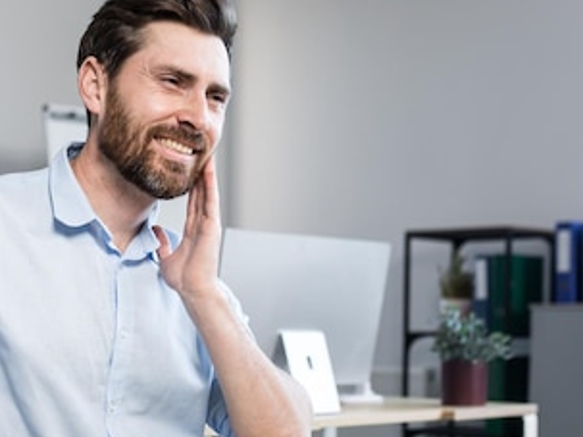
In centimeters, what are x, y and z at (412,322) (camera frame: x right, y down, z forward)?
(56, 48, 557)

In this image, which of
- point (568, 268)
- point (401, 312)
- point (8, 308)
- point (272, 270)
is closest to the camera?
point (8, 308)

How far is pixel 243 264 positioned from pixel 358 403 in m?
0.74

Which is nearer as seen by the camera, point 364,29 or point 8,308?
point 8,308

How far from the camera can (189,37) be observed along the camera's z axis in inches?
69.4

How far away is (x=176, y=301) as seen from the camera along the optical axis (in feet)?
5.88

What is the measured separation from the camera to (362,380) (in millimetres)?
3556

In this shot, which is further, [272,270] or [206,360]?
[272,270]

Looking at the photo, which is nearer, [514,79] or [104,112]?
[104,112]

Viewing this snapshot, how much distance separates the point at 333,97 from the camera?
595 cm

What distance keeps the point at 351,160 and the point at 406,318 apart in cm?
98

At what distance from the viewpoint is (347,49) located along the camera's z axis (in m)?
5.93

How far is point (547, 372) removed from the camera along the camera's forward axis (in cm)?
431

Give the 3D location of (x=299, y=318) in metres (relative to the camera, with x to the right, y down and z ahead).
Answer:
(0.02, 0.26, 3.18)

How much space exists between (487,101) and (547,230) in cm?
68

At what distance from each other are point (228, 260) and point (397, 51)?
2970mm

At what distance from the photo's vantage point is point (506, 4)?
5314 millimetres

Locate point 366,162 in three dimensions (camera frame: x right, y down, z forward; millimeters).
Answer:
(354, -264, 5758)

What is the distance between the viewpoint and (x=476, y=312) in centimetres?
487

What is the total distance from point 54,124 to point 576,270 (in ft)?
7.22

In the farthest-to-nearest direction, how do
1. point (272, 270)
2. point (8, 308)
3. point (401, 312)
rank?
point (401, 312)
point (272, 270)
point (8, 308)

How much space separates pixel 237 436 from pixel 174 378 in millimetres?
126

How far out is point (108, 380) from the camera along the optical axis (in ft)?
5.47
